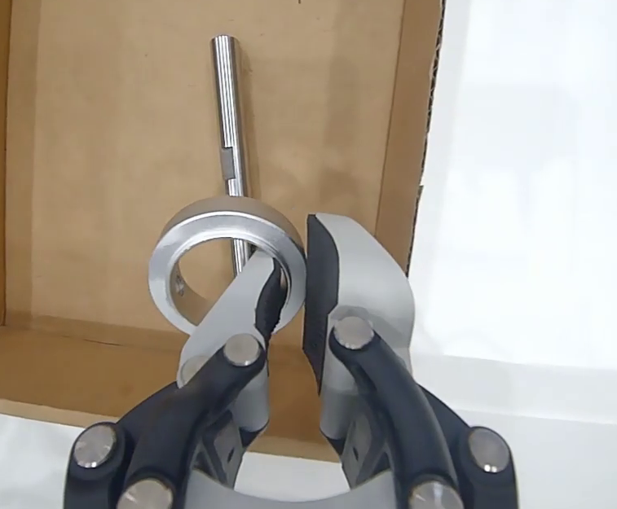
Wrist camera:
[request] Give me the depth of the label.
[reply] I'd need a view that shows the label, and this one doesn't.
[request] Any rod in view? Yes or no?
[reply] yes
